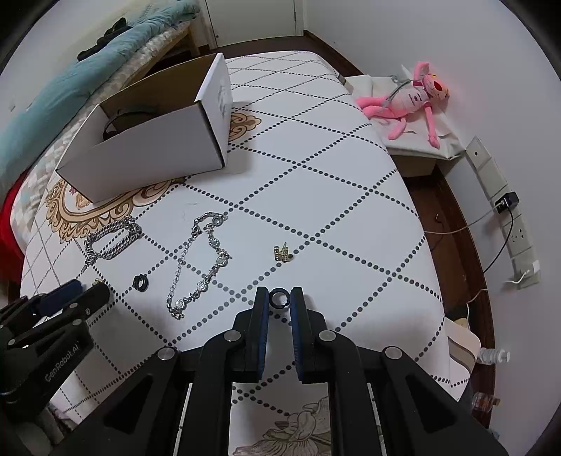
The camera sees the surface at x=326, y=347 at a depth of 6.8 centimeters.
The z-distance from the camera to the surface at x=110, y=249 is 15.4 centimeters.
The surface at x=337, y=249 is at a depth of 14.2 centimeters.
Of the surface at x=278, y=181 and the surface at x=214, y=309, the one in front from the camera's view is the surface at x=214, y=309.
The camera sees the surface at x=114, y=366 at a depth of 11.6 centimeters.
